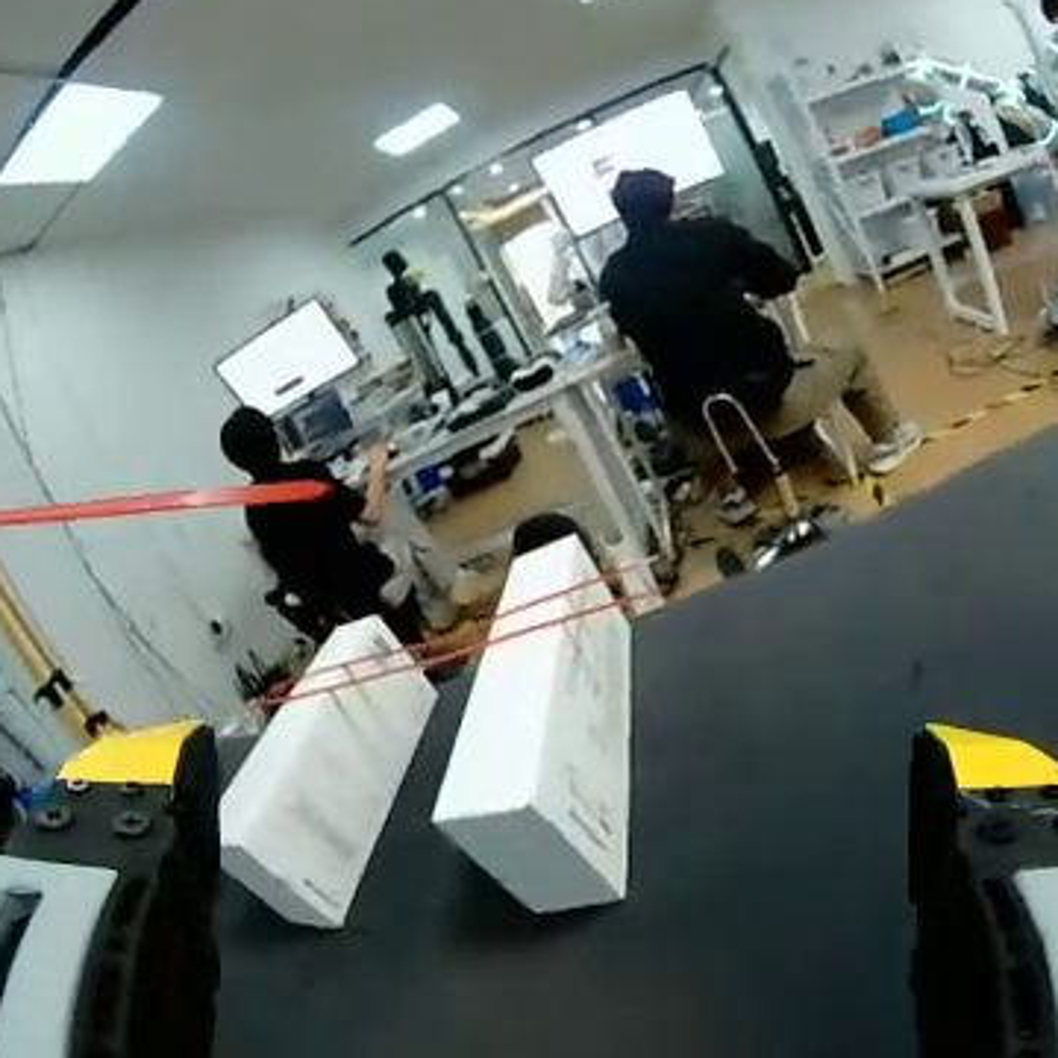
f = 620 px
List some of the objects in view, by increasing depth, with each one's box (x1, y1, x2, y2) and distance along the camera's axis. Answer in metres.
- white box: [432, 535, 632, 914]; 0.278 m
- white box: [220, 617, 435, 929]; 0.375 m
- computer monitor: [215, 300, 361, 417]; 2.423 m
- white shelving unit: [770, 68, 961, 288]; 3.728 m
- ceiling light panel: [373, 103, 461, 156]; 4.190 m

